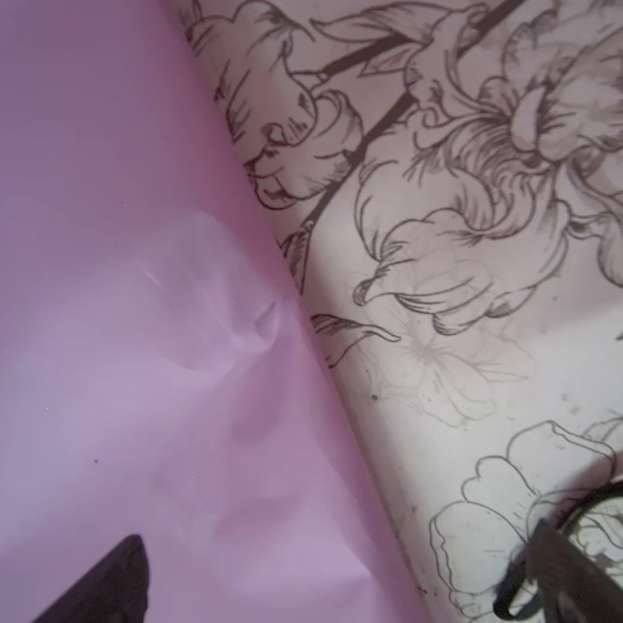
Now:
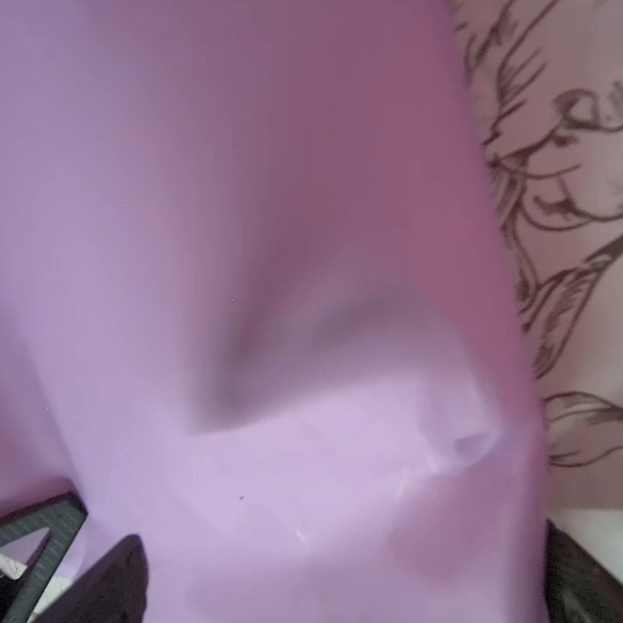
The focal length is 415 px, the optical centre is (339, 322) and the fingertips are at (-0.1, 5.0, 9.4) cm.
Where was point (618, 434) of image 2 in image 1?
[347, 337]
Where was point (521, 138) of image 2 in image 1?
[248, 154]
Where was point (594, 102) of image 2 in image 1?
[281, 129]
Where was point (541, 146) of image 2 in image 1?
[259, 157]
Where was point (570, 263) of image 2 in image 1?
[293, 229]
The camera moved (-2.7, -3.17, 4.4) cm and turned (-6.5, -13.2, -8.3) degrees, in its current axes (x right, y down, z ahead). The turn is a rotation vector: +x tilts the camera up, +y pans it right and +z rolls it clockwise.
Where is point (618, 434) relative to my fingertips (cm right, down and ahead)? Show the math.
Same point in image 1: (347, 337)
Lens distortion: small
Without the rotation = (347, 337) rotated by (6.5, 13.2, 8.3) degrees = (446, 298)
Parallax in x = 446 - 618 = -172 px
Pixels from centre = 446 - 339 = 107 px
Depth = (focal length * move right - pixels from centre * move ahead) / parallax = (415 * (-2.7) - 107 * 4.4) / (-172) = (-1120.5 - 470.8) / (-172) = -1591.3 / (-172) = 9.3 cm
Right of the camera: about 6.2 cm
Down from the camera: about 2.3 cm
Offset = (right, down, depth) - fingertips = (6.2, 2.3, 9.3) - (-0.1, 5.0, 9.4) = (6.3, -2.7, -0.1) cm
Between the fingers? no
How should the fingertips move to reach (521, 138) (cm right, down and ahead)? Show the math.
Same point in image 1: (248, 154)
Lens distortion: small
Without the rotation = (248, 154) rotated by (6.5, 13.2, 8.3) degrees = (372, 95)
Parallax in x = 372 - 521 = -149 px
Pixels from centre = 372 - 339 = 33 px
Depth = (focal length * move right - pixels from centre * move ahead) / parallax = (415 * (-2.7) - 33 * 4.4) / (-149) = (-1120.5 - 145.2) / (-149) = -1265.7 / (-149) = 8.5 cm
Right of the camera: about 3.7 cm
Down from the camera: about -3.5 cm
Offset = (right, down, depth) - fingertips = (3.7, -3.5, 8.5) - (-0.1, 5.0, 9.4) = (3.8, -8.5, -0.9) cm
Between the fingers? no
